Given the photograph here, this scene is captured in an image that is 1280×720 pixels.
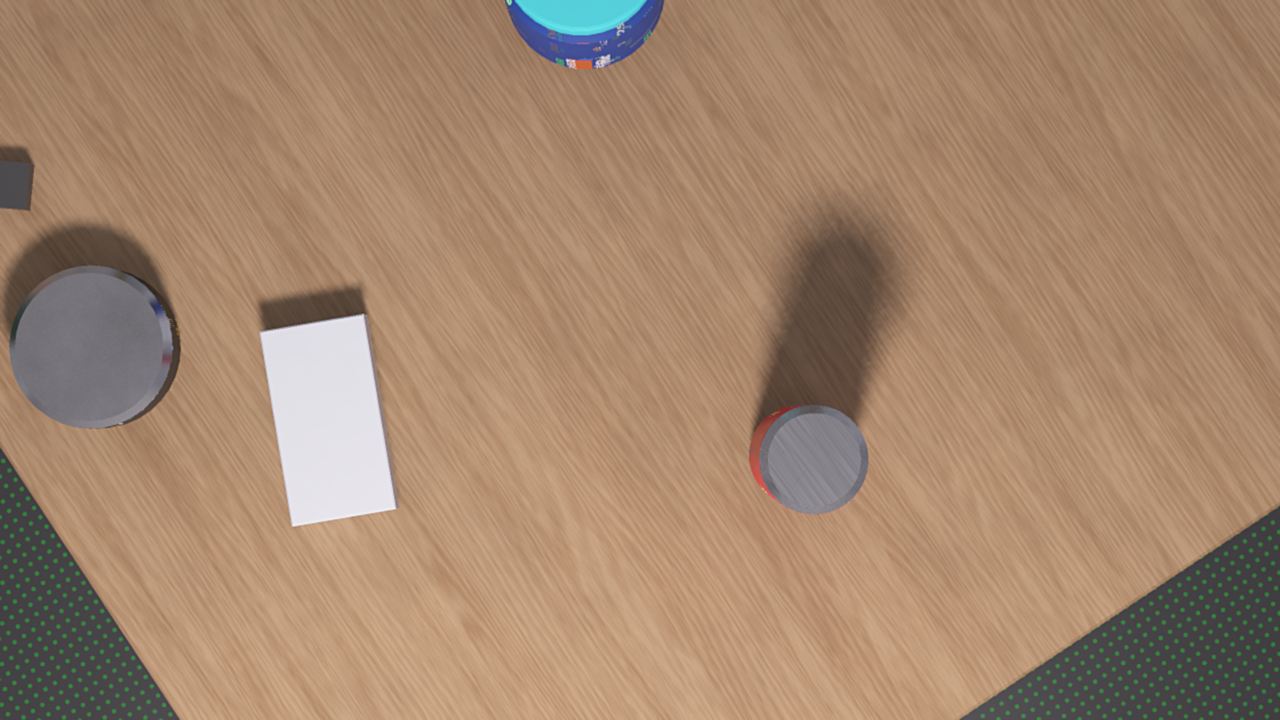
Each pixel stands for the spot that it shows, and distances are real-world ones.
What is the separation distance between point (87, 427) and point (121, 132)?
0.160 m

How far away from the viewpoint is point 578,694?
4.778ft

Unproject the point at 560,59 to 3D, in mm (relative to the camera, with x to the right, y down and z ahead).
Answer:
(-41, -157, 1432)

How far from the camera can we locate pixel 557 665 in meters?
1.457

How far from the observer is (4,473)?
2.286 metres

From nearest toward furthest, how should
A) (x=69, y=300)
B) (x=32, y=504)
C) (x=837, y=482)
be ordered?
(x=837, y=482)
(x=69, y=300)
(x=32, y=504)

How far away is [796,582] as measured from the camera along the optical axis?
4.782 ft

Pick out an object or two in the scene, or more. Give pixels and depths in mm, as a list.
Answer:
- box [329,419]: 1436 mm

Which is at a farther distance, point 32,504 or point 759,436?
point 32,504

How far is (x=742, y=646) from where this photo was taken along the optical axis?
145.7cm

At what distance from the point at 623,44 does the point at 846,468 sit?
0.251m

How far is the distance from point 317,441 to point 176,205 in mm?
150

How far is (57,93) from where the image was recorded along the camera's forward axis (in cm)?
146.2

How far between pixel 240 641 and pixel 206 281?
7.56 inches

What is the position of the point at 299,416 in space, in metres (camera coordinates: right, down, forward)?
(-0.178, 0.030, 1.436)

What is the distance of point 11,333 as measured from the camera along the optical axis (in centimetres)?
142.8

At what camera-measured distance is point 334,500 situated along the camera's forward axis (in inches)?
56.49

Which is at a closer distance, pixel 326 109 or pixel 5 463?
pixel 326 109
